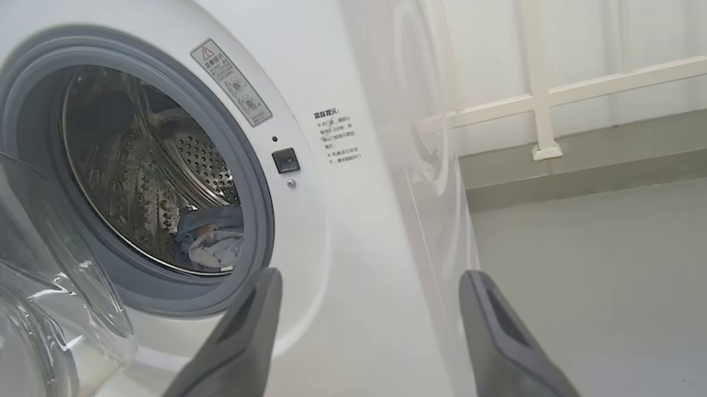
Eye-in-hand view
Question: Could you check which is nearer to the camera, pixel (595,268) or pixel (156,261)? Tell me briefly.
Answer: It looks like pixel (156,261) is nearer.

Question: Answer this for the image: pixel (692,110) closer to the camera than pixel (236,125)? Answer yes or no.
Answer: No

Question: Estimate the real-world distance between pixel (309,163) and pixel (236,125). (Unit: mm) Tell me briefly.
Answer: 79 mm

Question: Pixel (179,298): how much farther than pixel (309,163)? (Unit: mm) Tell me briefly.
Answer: 139 mm.

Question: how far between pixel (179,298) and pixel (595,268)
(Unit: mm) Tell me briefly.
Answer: About 767 mm.

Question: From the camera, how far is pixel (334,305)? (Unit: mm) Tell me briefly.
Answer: 465 mm, roughly.

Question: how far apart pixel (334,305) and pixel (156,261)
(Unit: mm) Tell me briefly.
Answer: They're about 328 mm apart.

